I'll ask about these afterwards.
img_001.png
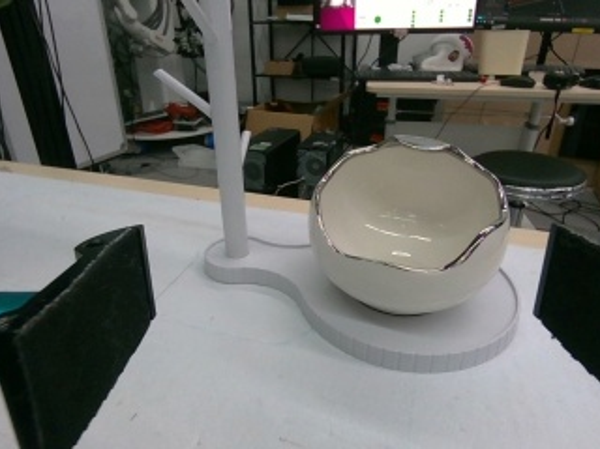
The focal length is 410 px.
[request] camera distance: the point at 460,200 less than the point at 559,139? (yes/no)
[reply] Yes
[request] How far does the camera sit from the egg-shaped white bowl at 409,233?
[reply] 32 cm
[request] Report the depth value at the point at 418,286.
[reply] 24 cm
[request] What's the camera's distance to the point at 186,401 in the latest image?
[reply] 24 cm
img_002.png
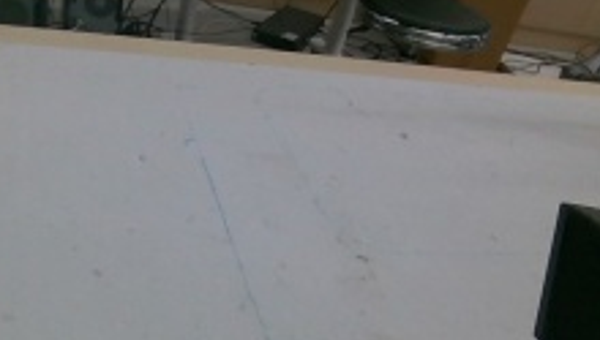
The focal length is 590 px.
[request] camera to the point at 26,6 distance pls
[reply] 136 cm
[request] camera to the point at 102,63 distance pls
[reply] 39 cm
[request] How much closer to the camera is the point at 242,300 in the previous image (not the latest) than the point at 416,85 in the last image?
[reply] 17 cm
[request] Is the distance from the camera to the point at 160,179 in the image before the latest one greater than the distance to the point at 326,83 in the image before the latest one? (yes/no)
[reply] No
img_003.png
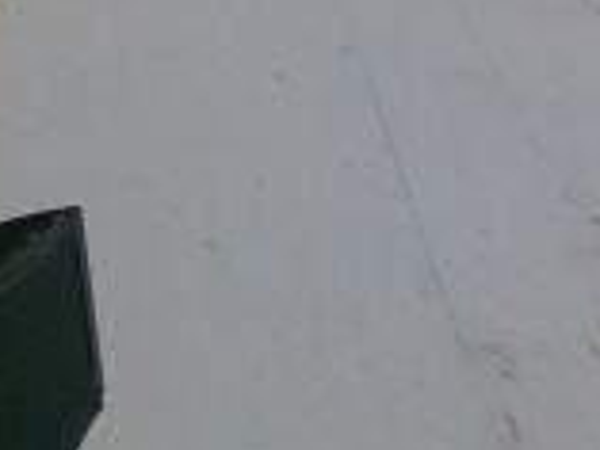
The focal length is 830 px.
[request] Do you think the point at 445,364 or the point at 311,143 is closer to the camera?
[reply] The point at 445,364
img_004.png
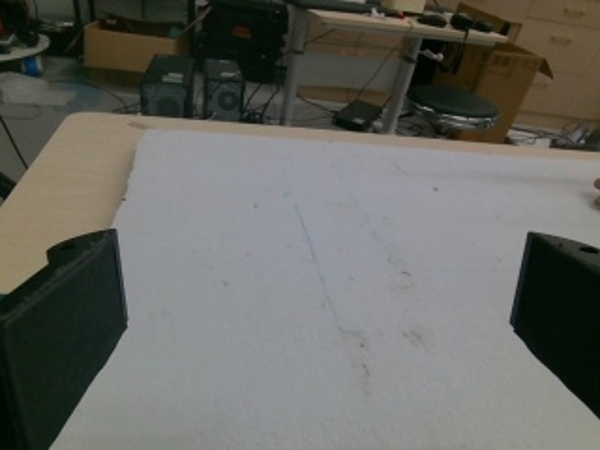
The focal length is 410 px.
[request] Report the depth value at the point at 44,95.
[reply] 205 cm
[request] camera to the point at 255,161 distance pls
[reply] 38 cm
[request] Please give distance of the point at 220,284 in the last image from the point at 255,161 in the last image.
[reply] 16 cm
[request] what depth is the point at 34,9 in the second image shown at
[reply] 137 cm
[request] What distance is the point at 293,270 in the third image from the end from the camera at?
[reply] 26 cm
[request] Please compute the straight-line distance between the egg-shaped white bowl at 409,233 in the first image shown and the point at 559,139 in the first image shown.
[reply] 221 cm
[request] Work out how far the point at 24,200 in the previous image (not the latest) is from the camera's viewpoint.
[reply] 24 cm
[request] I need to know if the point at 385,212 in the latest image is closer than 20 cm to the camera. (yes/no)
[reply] No
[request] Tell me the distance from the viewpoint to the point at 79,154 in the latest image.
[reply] 38 cm
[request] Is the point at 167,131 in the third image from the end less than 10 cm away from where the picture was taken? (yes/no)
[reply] No
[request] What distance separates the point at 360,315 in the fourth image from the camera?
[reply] 24 cm
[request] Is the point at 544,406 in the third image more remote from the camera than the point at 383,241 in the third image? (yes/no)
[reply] No
